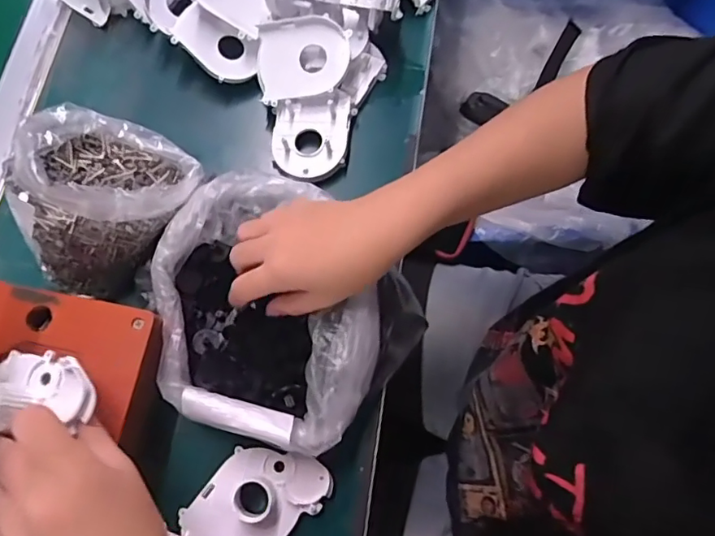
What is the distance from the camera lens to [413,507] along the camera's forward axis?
0.533 metres

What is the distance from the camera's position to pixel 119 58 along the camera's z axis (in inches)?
19.24

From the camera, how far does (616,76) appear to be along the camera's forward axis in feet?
1.177

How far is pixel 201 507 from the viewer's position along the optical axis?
0.364 m

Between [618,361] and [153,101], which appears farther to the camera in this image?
[153,101]

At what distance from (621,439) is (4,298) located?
0.380 metres

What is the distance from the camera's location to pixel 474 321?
592 mm

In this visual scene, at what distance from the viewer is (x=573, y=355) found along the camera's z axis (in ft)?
1.004

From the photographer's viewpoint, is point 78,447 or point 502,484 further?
point 502,484

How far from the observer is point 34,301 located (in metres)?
0.340

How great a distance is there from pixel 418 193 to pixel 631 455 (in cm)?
19.0

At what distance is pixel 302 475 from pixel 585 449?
18.9 cm

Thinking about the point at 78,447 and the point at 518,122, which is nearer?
the point at 78,447

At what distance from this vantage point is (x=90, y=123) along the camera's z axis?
372 millimetres

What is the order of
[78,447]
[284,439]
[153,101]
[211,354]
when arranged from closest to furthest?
[78,447]
[284,439]
[211,354]
[153,101]

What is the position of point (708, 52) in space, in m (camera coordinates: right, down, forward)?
(0.196, -0.121, 0.315)

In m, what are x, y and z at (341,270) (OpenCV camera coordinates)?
(-0.011, 0.002, 0.346)

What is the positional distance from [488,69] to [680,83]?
428 mm

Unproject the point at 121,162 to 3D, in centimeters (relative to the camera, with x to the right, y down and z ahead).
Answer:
(-17.7, -7.9, 38.2)

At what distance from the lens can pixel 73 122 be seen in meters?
0.366

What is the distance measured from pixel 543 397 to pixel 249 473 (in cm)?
20.8

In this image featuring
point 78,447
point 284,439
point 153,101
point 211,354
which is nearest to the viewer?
point 78,447

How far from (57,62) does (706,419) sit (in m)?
0.556
